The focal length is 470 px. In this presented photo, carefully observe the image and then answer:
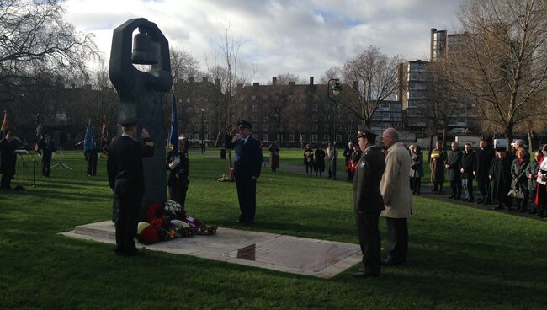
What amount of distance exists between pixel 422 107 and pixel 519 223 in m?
49.8

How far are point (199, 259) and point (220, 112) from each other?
4553cm

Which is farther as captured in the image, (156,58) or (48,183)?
(48,183)

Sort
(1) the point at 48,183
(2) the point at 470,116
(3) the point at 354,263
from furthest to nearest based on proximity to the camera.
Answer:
(2) the point at 470,116
(1) the point at 48,183
(3) the point at 354,263

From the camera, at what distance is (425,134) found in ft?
259

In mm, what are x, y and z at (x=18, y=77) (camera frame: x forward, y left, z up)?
(35375, 19194, 5787)

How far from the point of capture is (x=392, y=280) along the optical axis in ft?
20.0

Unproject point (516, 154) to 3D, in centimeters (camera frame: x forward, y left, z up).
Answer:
(1414, -729, 1)

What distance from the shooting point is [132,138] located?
701 centimetres

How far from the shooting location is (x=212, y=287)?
5637 millimetres

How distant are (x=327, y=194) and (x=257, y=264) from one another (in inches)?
393

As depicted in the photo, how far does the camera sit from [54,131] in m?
79.7

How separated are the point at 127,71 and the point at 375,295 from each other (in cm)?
593

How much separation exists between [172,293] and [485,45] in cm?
1829

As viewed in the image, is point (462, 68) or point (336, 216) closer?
point (336, 216)

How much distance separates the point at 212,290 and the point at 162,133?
4888mm

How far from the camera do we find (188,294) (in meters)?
5.41

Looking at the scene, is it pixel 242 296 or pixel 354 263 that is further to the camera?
pixel 354 263

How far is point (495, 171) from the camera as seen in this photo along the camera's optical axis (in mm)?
14219

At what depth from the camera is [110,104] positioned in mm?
75312

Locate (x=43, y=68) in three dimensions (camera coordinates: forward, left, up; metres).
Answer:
(36.25, 17.72, 6.64)

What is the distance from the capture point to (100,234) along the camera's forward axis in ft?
27.7

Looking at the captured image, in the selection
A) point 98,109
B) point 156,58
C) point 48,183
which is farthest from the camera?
point 98,109
